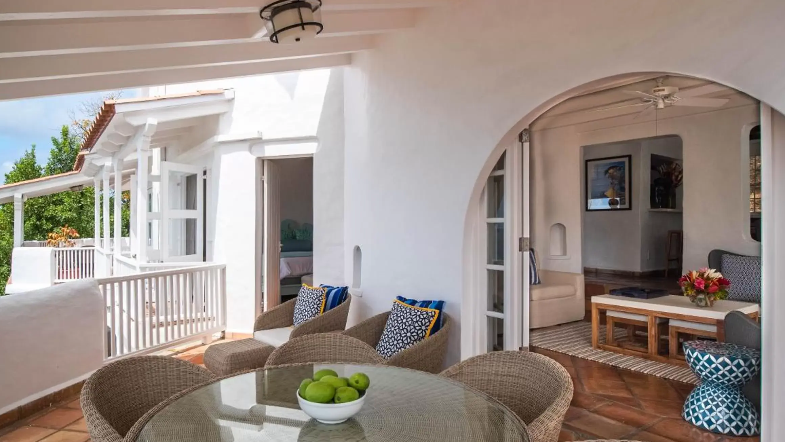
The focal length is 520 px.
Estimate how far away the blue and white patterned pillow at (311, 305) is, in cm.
448.8
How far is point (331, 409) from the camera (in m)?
1.62
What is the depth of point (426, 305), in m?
3.62
